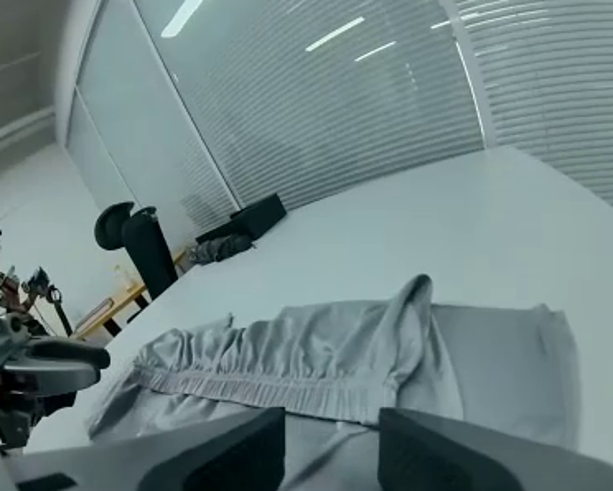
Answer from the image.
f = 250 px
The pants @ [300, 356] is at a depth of 18 cm.
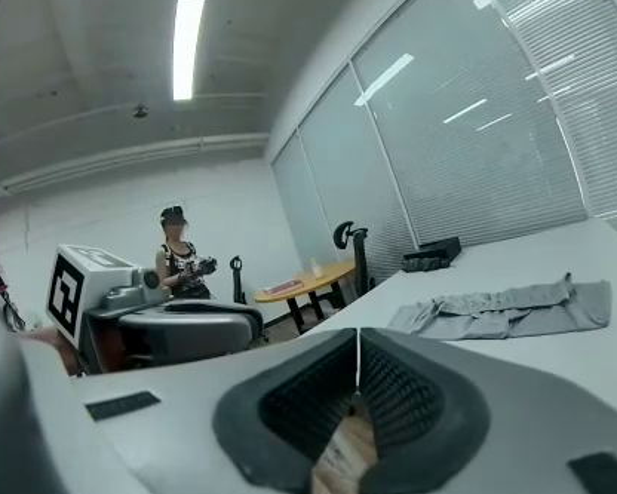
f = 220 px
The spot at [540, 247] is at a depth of 56 cm.
